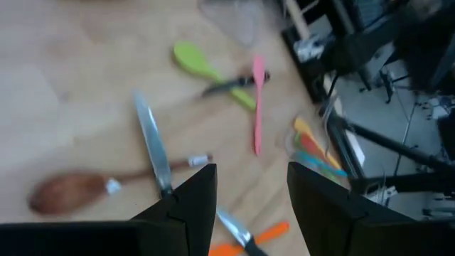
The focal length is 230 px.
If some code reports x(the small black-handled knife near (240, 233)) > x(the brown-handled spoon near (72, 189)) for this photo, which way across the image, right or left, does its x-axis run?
right
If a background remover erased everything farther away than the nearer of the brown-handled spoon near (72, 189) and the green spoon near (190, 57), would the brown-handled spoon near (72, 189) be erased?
no
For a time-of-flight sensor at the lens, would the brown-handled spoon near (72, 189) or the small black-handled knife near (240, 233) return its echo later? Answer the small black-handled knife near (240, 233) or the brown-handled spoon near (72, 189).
the small black-handled knife
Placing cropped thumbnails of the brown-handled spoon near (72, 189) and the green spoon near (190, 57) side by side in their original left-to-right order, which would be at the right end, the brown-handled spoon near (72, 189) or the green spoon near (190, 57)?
the green spoon
